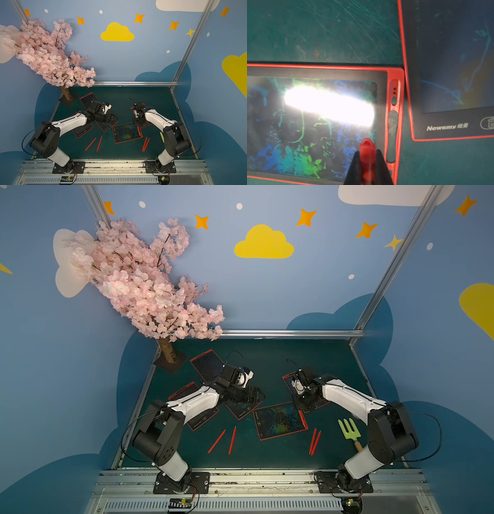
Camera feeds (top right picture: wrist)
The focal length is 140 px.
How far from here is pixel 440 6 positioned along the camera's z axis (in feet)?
0.357

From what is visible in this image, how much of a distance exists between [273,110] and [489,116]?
0.729 feet

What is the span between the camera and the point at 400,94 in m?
0.133

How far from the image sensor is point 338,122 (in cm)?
14.8

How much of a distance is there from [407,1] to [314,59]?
0.097m

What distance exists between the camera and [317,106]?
144 millimetres

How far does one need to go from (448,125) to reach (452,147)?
2.6cm

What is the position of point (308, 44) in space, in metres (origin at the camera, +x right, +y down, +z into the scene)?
(-0.060, -0.044, 0.126)

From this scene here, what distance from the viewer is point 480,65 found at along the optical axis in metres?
0.121

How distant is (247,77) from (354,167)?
0.147m

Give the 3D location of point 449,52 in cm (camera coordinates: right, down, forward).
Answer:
(6.8, -3.3, 11.9)

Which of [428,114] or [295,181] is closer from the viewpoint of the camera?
[428,114]

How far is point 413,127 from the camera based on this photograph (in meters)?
0.143

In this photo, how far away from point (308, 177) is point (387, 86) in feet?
0.497

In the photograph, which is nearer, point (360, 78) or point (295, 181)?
point (360, 78)

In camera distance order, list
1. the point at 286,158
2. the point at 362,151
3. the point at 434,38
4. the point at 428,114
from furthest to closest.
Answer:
the point at 286,158
the point at 428,114
the point at 434,38
the point at 362,151

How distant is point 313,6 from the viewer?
0.115 meters

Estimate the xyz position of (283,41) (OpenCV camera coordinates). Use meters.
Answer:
(-0.086, -0.047, 0.127)

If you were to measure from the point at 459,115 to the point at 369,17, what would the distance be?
0.121 meters

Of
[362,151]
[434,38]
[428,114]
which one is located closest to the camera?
[362,151]

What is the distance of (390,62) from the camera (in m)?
0.126

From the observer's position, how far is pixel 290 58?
13.1 centimetres

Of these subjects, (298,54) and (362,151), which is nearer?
(362,151)
